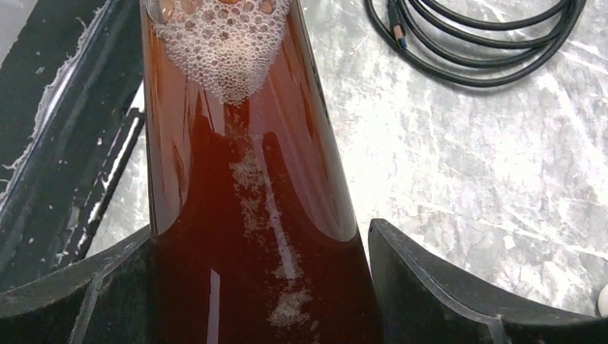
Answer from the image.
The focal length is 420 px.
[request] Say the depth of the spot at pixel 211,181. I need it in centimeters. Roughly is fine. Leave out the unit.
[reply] 10
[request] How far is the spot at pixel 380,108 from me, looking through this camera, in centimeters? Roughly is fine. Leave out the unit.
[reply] 30
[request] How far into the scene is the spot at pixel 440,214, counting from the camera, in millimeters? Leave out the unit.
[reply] 272
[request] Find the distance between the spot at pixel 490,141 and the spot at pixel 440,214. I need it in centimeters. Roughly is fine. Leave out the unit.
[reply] 6
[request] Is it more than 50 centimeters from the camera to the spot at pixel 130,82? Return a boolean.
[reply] false
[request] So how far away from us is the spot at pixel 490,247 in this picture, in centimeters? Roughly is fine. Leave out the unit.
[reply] 26
